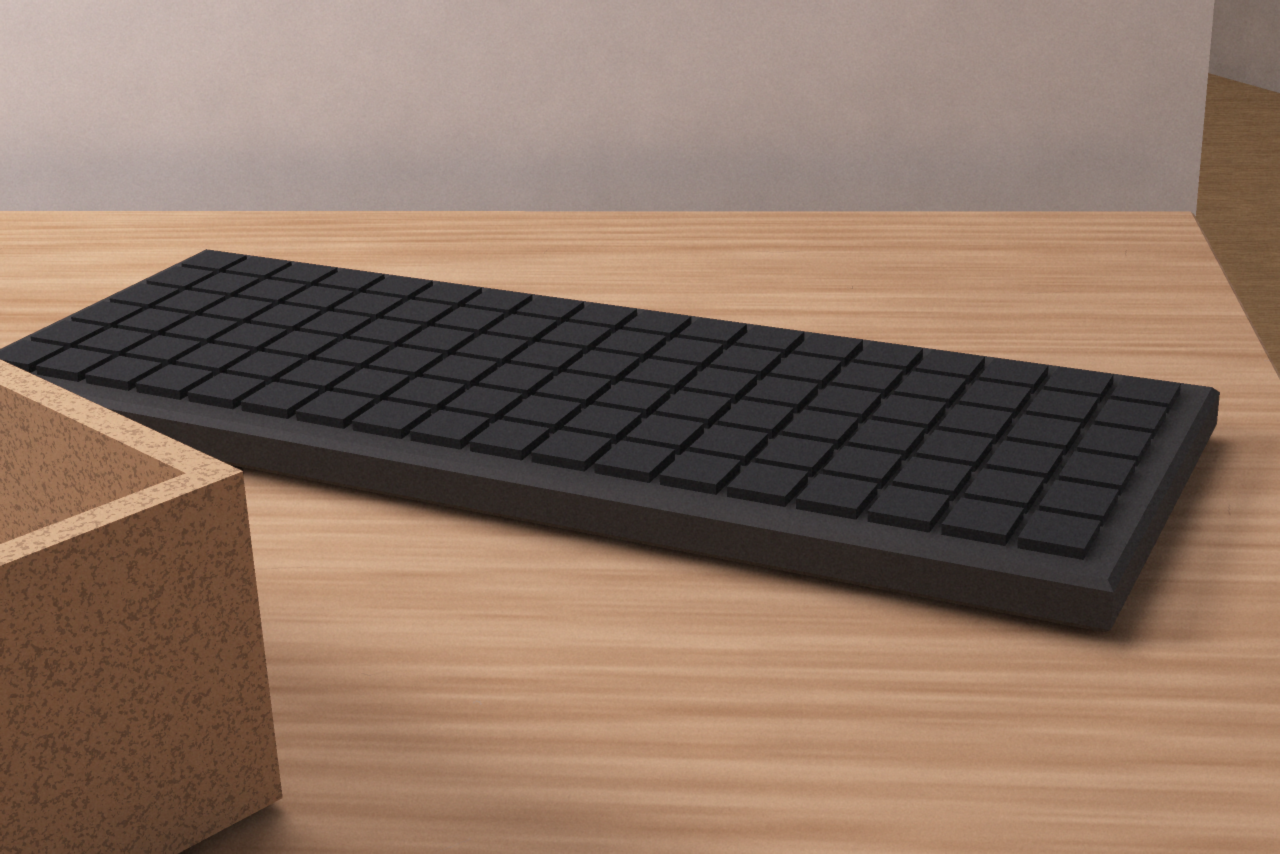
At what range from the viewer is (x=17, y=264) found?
0.75 metres

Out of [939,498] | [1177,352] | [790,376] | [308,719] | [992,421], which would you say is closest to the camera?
[308,719]

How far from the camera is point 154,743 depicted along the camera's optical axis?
0.38 m

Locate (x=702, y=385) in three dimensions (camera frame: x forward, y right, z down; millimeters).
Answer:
(563, 18, -12)

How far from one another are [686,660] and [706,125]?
1.337 feet

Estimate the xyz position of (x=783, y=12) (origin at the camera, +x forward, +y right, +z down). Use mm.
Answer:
(802, 59, -170)

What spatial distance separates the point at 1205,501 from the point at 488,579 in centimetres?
19.4

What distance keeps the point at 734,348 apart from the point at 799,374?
29 mm

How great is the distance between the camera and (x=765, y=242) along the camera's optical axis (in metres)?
0.74

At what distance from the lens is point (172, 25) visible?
829mm

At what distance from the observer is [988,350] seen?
0.64m

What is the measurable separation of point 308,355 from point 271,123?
0.28 meters

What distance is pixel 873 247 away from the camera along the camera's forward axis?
0.73 meters

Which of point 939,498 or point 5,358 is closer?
point 939,498

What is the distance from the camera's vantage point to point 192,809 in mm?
391

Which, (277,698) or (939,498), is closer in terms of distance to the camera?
(277,698)

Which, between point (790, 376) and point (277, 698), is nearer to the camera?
point (277, 698)

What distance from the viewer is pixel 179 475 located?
38.0 centimetres

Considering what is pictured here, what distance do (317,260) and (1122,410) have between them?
13.00 inches

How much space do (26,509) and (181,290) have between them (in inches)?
9.25

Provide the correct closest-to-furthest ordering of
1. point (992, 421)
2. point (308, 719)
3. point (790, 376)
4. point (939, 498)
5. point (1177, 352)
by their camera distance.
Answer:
1. point (308, 719)
2. point (939, 498)
3. point (992, 421)
4. point (790, 376)
5. point (1177, 352)

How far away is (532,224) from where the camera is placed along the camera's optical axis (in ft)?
2.54

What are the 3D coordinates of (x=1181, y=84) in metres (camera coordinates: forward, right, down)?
(0.798, 0.221, -0.140)
